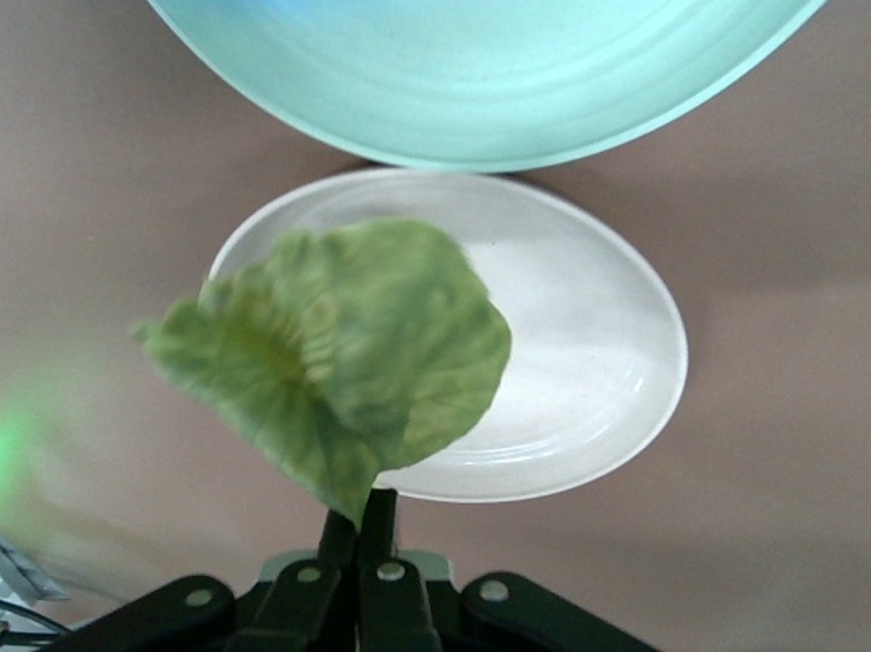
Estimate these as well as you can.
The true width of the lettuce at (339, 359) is 7 cm.
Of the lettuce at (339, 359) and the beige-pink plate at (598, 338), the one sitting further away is the beige-pink plate.
